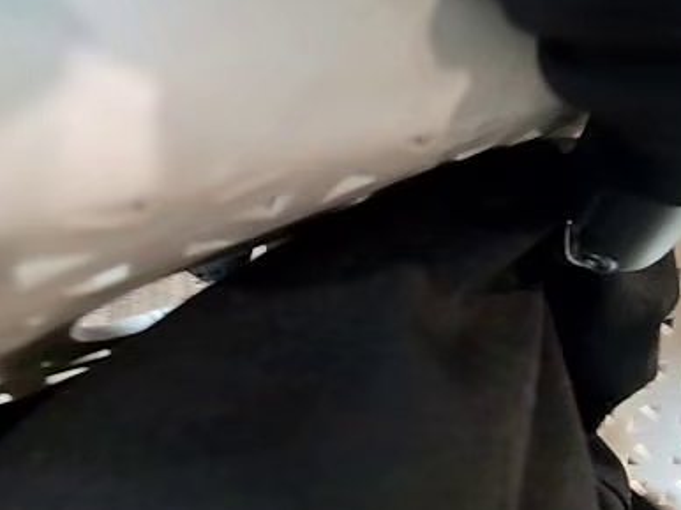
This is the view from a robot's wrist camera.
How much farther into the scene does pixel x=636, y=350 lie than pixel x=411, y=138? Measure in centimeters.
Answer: 5.2 cm
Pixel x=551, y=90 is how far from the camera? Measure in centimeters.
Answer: 7.6 cm
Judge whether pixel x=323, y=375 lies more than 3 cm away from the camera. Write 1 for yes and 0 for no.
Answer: 1
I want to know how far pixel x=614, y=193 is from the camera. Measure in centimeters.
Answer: 8.5 cm
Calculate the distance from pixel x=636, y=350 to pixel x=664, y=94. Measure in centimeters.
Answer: 7.8 cm
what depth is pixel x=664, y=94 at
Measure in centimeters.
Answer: 6.0 cm
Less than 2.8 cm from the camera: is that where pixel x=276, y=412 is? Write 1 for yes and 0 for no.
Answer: 0
